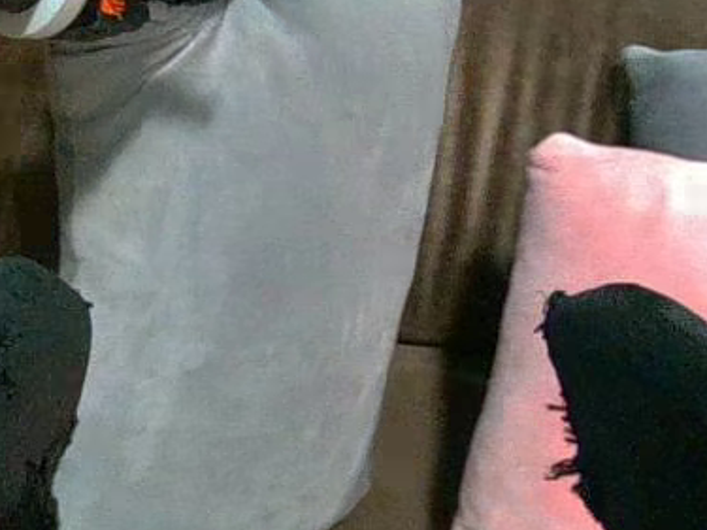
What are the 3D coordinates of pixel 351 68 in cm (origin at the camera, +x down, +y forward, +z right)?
(-10.8, 42.3, -0.2)

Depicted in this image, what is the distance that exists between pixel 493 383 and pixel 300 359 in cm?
13.6

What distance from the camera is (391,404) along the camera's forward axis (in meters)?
0.67

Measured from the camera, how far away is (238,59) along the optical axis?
14.65 inches

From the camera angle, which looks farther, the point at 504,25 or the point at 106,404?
the point at 504,25

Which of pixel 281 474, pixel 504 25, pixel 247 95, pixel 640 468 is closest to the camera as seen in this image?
pixel 640 468

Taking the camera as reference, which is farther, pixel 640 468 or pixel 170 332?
pixel 170 332

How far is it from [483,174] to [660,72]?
14.8 cm

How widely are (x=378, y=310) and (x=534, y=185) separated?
132 millimetres

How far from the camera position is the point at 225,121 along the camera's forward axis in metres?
0.38

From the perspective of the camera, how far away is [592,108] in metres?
0.64

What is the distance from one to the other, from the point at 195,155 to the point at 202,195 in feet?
0.07

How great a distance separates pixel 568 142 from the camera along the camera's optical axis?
516 mm

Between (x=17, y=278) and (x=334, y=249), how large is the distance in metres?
0.36

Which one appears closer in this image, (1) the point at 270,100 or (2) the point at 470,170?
(1) the point at 270,100

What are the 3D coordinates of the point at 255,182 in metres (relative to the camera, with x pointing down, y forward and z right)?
(-0.043, 0.397, -0.052)

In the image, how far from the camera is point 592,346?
9.6 cm

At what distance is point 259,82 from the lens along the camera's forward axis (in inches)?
15.07

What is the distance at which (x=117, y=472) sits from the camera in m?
0.41

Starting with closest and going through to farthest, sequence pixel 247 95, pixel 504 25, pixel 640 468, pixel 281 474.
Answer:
pixel 640 468, pixel 247 95, pixel 281 474, pixel 504 25

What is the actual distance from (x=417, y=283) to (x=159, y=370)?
320 mm

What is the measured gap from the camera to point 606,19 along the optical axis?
0.64 metres

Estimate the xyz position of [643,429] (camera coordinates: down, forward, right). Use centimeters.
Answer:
(1.7, 8.6, 3.0)
